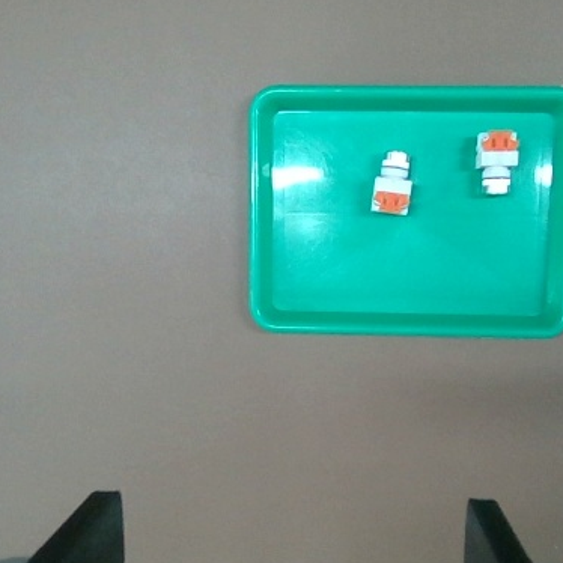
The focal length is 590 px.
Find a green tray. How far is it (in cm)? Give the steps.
Pixel: (471, 267)
Opposite edges: (417, 86), (417, 334)
Size in the image = 334 - 86 = 248 px
True size: about 25.3 cm
Depth = focal length * true size / size in the image = 590 * 25.3 / 248 = 60.2 cm
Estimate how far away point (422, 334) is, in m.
0.637
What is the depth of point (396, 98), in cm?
58.8
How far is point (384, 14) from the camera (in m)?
0.595
